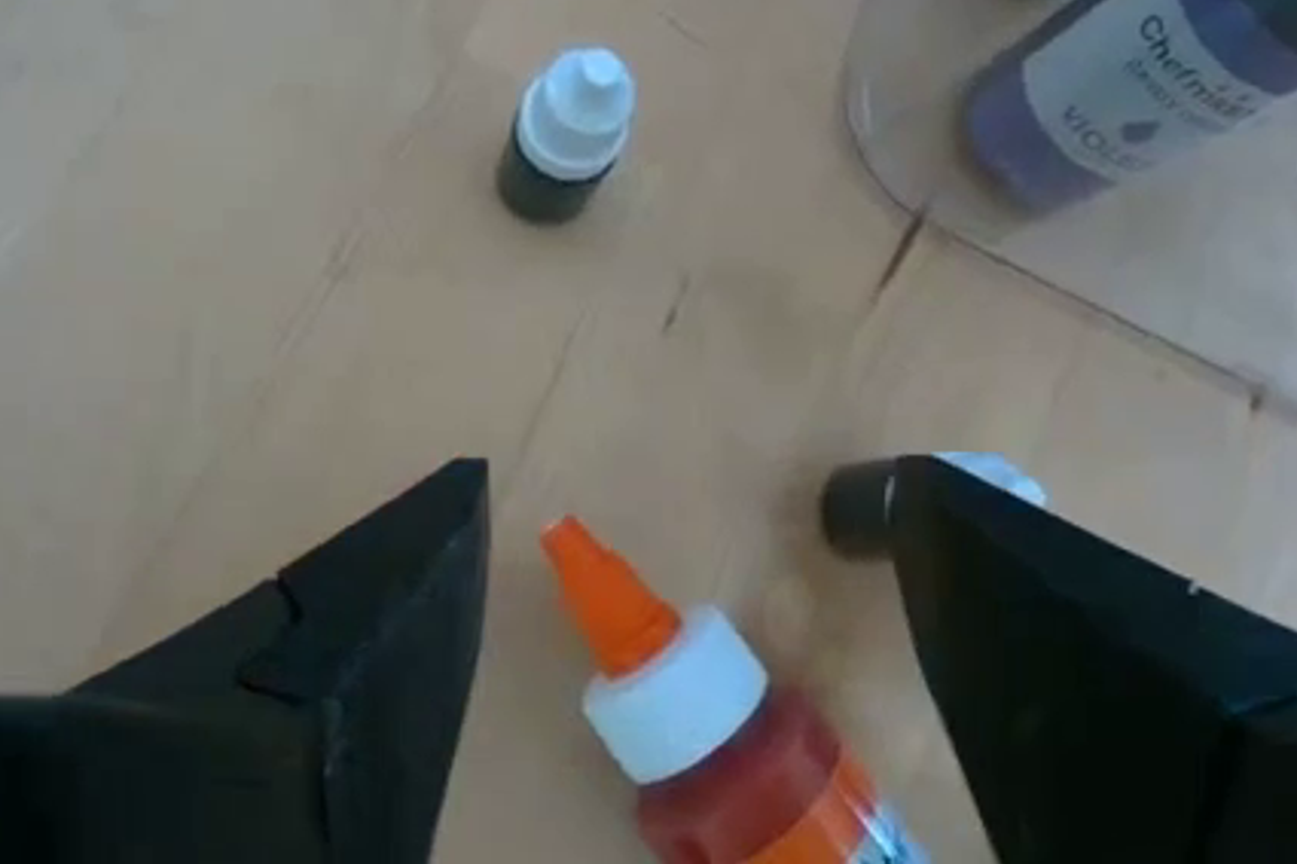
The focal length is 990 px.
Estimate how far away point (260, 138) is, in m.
0.179
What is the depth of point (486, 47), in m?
0.192
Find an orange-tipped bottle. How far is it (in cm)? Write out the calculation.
Pixel: (758, 792)
Endpoints: (631, 776), (765, 672)
Span in pixels = sqrt((765 - 631)**2 + (776 - 672)**2) = 170 px
Physical span ~ 2.6 cm
Depth = focal length * physical span / span in pixels = 990 * 2.6 / 170 = 15.1 cm
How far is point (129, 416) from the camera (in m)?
0.165
